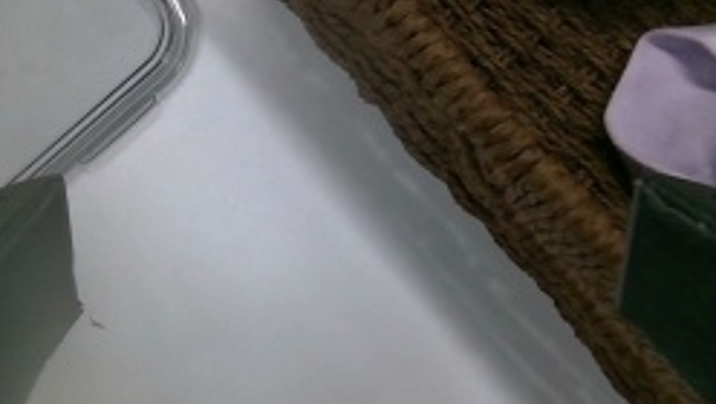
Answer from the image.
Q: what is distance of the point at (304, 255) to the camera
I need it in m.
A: 0.240m
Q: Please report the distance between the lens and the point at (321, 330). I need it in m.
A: 0.236m
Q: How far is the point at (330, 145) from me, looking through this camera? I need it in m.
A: 0.245m
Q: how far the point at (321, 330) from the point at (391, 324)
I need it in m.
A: 0.026m
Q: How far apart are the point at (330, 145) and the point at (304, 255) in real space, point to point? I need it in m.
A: 0.044m
